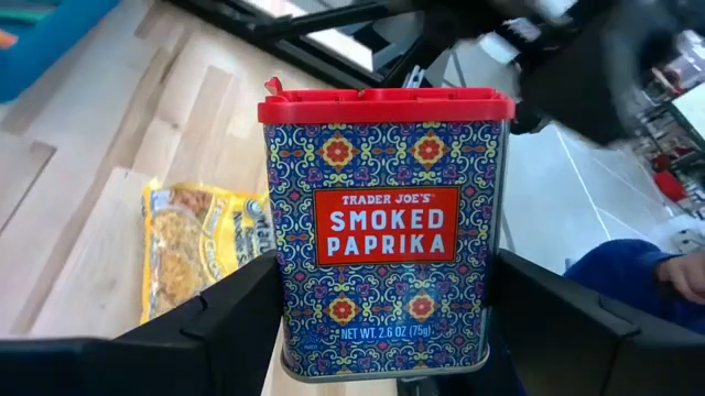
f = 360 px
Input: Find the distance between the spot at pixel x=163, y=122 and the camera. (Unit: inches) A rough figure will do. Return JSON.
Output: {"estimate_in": 15}
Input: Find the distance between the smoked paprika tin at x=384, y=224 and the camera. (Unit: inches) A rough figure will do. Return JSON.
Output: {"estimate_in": 4}
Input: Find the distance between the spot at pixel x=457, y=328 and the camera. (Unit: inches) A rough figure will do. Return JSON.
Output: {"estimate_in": 4}
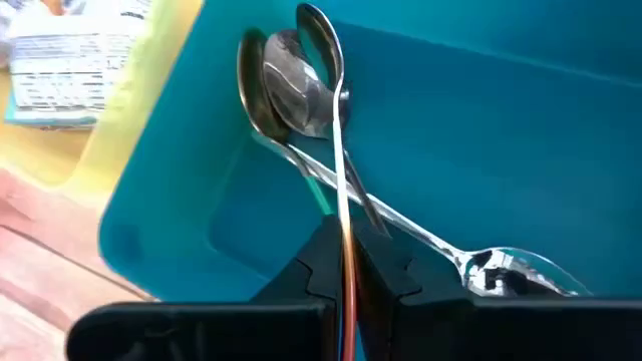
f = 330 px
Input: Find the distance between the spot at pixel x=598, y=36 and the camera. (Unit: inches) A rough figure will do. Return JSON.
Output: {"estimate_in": 6}
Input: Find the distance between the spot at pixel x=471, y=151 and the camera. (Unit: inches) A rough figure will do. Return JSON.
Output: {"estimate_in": 7}
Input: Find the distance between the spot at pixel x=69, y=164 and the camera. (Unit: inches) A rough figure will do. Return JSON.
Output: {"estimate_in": 10}
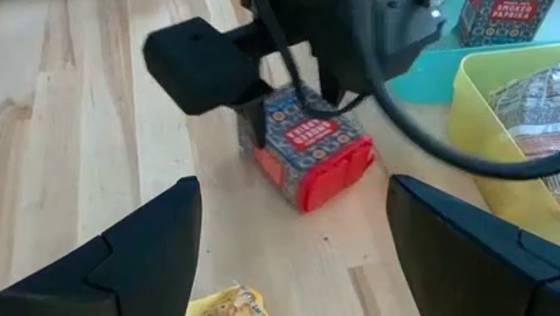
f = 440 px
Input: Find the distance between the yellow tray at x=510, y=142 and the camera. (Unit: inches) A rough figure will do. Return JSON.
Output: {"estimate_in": 12}
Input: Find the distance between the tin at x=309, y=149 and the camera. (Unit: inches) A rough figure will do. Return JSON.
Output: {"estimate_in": 12}
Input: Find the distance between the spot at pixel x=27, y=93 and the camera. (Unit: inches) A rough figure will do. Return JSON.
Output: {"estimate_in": 16}
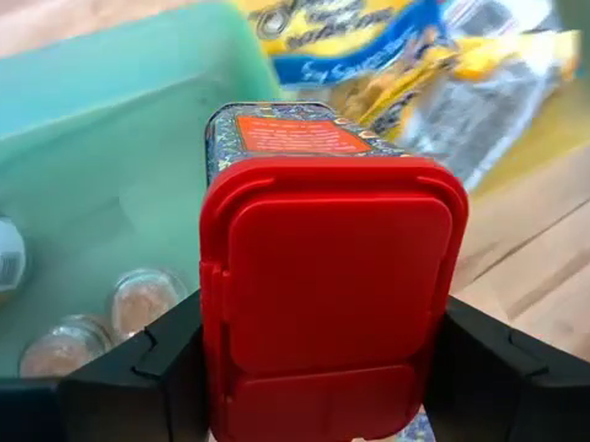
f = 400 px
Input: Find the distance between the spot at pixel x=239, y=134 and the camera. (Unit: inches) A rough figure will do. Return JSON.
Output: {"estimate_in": 3}
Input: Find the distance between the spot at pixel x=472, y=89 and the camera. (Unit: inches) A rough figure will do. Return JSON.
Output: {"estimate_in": 8}
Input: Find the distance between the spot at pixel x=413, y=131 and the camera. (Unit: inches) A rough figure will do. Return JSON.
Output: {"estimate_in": 8}
